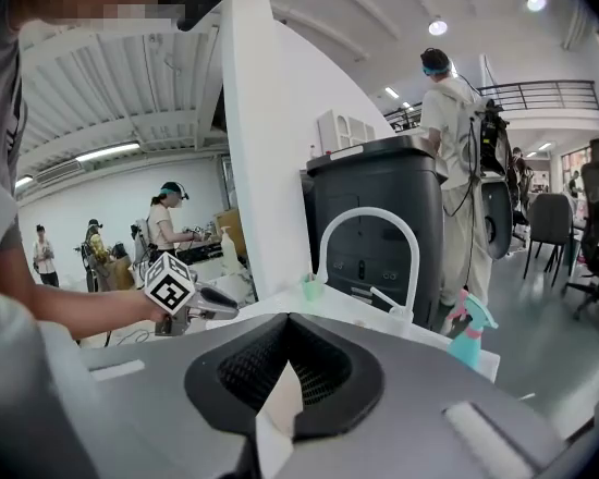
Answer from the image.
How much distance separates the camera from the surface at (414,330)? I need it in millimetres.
Close to 367 mm.
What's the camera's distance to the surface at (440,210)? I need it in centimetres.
Close to 48.9 cm.
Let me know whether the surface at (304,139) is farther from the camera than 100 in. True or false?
false
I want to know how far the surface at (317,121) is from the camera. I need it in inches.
Roughly 71.7 in.
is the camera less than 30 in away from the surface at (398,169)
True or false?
true
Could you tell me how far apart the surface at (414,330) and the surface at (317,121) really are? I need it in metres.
They're about 2.286 m apart.
